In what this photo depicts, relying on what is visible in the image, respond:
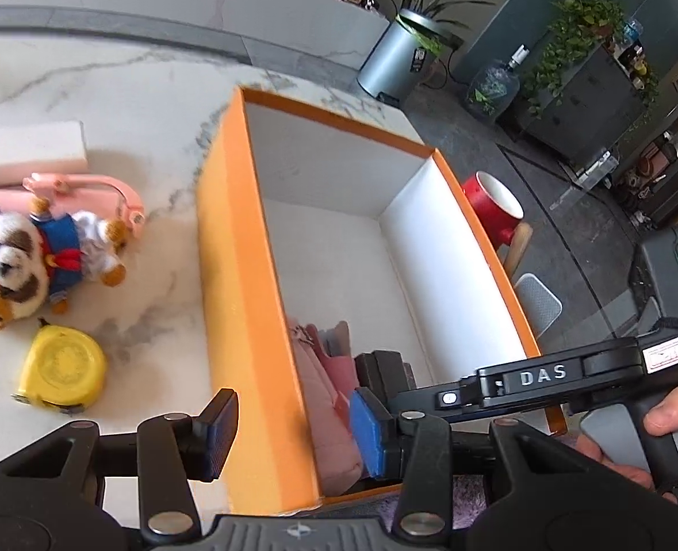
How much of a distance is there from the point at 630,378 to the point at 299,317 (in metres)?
0.26

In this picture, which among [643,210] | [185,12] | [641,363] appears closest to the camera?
[641,363]

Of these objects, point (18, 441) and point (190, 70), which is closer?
point (18, 441)

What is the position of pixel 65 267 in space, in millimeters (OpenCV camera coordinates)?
(-166, -7, 225)

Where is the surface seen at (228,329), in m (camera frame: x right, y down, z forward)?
(-0.069, 0.034, 0.262)

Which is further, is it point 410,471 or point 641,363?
point 641,363

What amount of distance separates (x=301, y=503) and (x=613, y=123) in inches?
145.65

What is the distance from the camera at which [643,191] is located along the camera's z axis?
12.218 feet

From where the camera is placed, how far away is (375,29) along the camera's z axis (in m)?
1.77

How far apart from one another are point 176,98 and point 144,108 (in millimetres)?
51

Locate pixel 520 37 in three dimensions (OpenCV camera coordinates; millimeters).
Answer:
(1160, -1481, 2215)

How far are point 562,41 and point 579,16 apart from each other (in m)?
0.22

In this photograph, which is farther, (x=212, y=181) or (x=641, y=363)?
(x=212, y=181)

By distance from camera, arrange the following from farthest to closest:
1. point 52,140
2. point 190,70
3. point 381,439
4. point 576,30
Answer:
point 576,30 > point 190,70 > point 52,140 > point 381,439

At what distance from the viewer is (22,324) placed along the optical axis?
0.23 meters

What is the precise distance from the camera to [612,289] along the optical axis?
2.22 meters

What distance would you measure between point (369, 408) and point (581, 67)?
2.97 meters

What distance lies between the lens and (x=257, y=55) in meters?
1.55

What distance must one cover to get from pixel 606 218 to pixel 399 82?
2507mm

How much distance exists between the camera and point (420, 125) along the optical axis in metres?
1.91

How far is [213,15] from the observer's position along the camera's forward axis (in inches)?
57.72

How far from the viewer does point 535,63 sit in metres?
2.32

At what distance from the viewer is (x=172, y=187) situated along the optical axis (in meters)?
0.37
